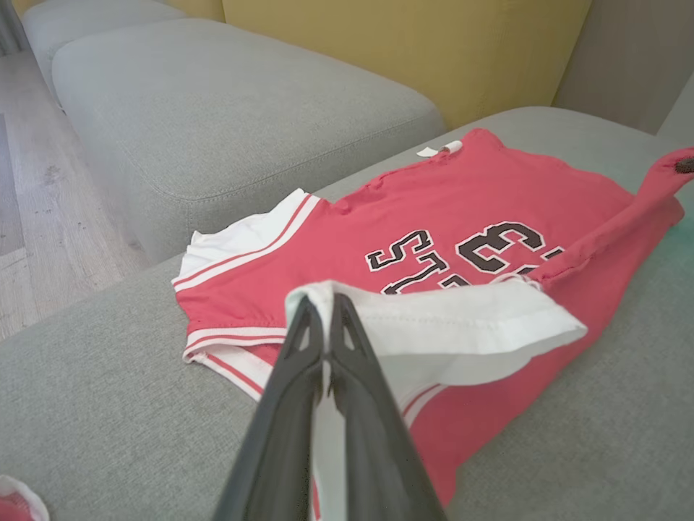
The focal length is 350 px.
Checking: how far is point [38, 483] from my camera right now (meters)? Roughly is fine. Point [38, 483] sits about 0.17 meters away.
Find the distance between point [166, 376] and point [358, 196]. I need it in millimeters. roughly 240 millimeters
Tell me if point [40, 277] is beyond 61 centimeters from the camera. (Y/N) Y.
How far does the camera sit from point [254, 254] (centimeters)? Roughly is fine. Its depth is about 30 centimeters.
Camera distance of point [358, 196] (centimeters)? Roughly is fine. Point [358, 196] sits about 37 centimeters away.
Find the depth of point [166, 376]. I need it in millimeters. About 221 millimeters.
